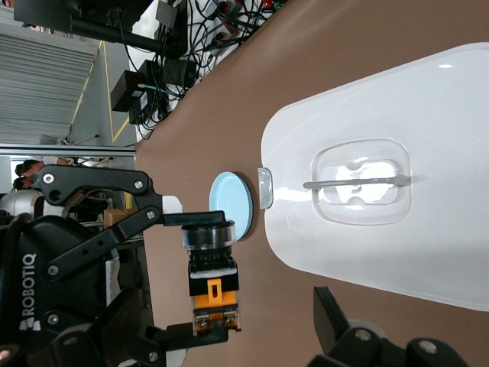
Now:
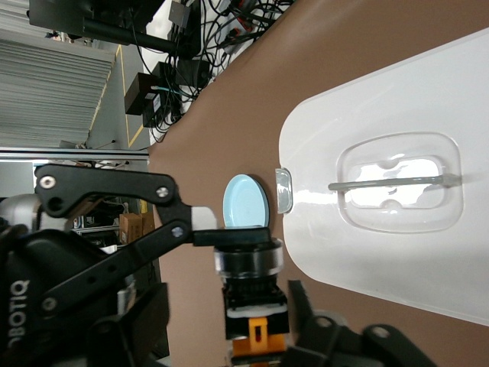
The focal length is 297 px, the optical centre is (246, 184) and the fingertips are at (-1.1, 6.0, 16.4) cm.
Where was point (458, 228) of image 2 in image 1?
[407, 221]
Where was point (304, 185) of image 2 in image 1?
[283, 183]
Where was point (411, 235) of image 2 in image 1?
[371, 226]
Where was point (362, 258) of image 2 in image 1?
[332, 247]
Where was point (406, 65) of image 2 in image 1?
[370, 81]
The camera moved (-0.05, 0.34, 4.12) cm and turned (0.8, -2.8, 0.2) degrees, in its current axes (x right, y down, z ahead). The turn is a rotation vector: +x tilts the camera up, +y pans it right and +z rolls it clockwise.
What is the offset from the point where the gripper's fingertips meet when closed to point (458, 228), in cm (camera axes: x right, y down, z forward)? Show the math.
Same point in image 1: (407, 221)
Lens distortion: small
Without the rotation = (407, 221) rotated by (-0.8, 2.8, -0.2) degrees = (427, 226)
Disparity in x = 427 - 458 = -31 px
Pixels from centre = 427 - 246 = 181 px
Depth = (focal length × move right - pixels from centre × move ahead) / disparity = (297 × (-0.05) - 181 × 4.12) / (-31) = (-14.85 - 745.72) / (-31) = -760.57 / (-31) = 24.5 cm
Right of the camera ≈ 17.7 cm
Down from the camera ≈ 3.7 cm
From the fingertips = (right, down, depth) - fingertips = (17.7, 3.7, 24.5) - (-1.1, 6.0, 16.4) = (18.8, -2.3, 8.1) cm
Is that point where the fingertips would close? no
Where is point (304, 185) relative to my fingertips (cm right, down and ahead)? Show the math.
Same point in image 1: (283, 183)
Lens distortion: small
Without the rotation = (283, 183) rotated by (-0.8, 2.8, -0.2) degrees = (298, 187)
Disparity in x = 298 - 304 = -6 px, too small to triangulate
Depth by eye ≈ 37.7 cm
Right of the camera = (x - centre x) × depth / focal length = (304 - 246) × 37.7 / 297 = 7.4 cm
Down from the camera = (y - centre y) × depth / focal length = (185 - 184) × 37.7 / 297 = 0.1 cm
From the fingertips = (right, down, depth) - fingertips = (7.4, 0.1, 37.7) - (-1.1, 6.0, 16.4) = (8.5, -5.9, 21.3) cm
Is that point where the fingertips would close? no
